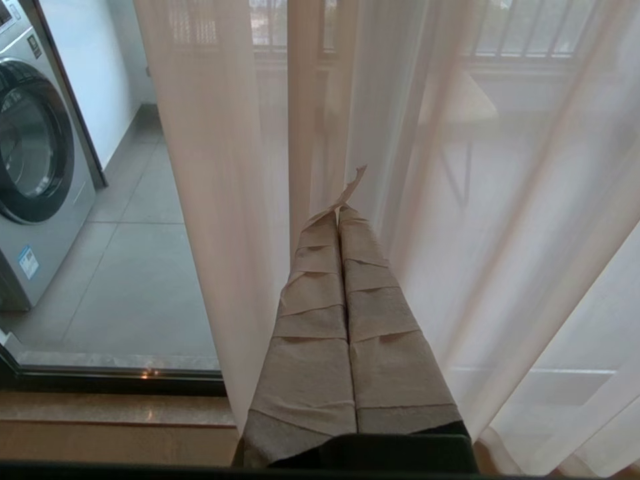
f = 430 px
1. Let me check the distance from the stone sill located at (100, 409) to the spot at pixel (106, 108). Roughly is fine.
approx 113 cm
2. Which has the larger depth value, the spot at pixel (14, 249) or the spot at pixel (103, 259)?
That's the spot at pixel (103, 259).
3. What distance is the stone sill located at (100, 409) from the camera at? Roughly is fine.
Maybe 110 cm.
